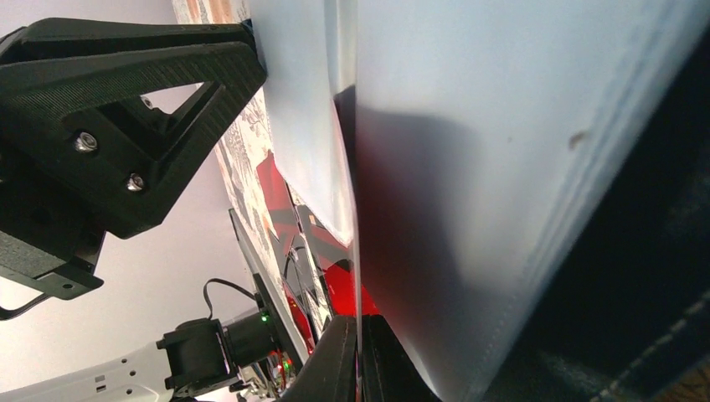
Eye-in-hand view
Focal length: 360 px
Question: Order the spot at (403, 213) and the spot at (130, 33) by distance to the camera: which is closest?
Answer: The spot at (403, 213) is in front.

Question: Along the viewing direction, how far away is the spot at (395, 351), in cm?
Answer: Looks like 7.0 cm.

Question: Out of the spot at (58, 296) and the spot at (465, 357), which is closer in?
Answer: Going with the spot at (465, 357).

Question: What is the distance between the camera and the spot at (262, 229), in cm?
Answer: It's about 38.4 cm away.

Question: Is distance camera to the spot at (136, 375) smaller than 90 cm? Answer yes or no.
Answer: Yes.

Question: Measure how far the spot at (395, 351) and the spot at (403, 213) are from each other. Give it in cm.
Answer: Close to 3.1 cm.

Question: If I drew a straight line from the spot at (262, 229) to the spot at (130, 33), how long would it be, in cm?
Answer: It comes to 27.3 cm.

